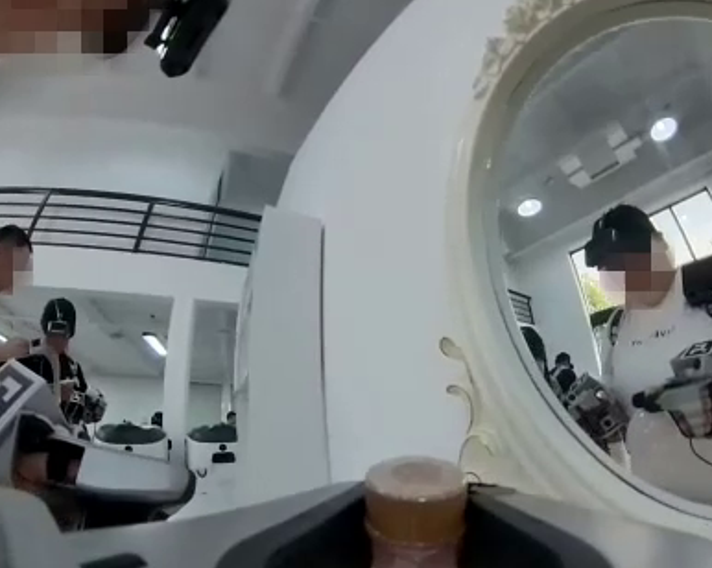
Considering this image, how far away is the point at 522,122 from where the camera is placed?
347 mm

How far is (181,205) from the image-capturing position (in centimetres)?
340.0

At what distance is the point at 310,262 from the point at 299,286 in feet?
0.389

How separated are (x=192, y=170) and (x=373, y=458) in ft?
14.661

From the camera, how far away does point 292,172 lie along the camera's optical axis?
2.864 m

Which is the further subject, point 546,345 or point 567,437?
point 546,345

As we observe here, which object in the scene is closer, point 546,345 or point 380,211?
point 546,345

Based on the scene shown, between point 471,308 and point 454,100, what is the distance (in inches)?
18.83

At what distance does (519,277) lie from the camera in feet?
0.983

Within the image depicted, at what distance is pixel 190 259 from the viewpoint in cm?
309.0

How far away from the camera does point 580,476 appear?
0.479 ft

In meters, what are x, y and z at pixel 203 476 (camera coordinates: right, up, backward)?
(-0.861, -0.962, -1.219)

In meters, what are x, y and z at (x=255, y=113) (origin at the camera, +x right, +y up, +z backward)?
(-1.684, 2.770, -4.353)

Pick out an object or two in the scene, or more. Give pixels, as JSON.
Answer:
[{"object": "oval mirror", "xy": [688, 242]}]

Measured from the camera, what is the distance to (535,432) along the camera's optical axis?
0.193 metres

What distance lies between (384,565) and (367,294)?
2.162 ft

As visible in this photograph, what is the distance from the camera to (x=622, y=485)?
12.2cm

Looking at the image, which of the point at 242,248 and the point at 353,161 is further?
the point at 242,248
